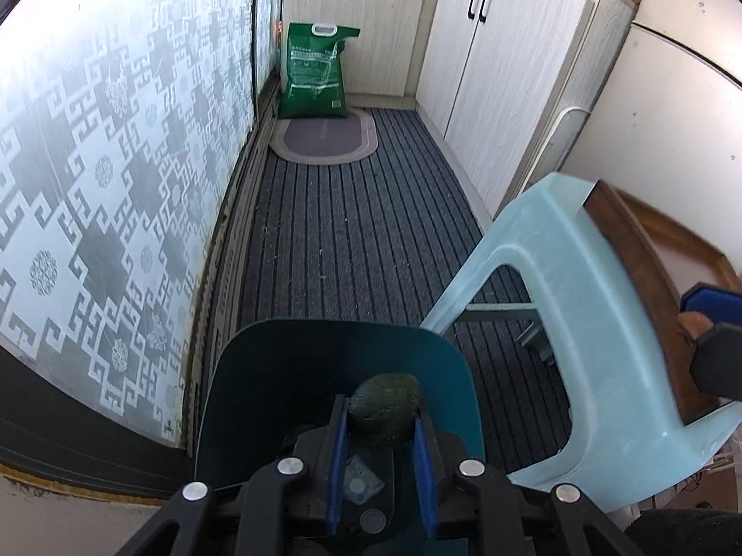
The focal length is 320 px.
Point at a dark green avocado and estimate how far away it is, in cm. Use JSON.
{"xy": [385, 396], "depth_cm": 10.9}
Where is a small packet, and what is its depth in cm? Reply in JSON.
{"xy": [363, 481], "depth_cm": 44.3}
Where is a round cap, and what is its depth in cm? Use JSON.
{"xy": [372, 522], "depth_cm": 41.6}
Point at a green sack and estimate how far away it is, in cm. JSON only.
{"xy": [317, 72], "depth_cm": 91.8}
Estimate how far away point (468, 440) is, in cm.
25.9
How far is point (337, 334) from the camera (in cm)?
29.8
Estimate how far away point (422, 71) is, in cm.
104.3
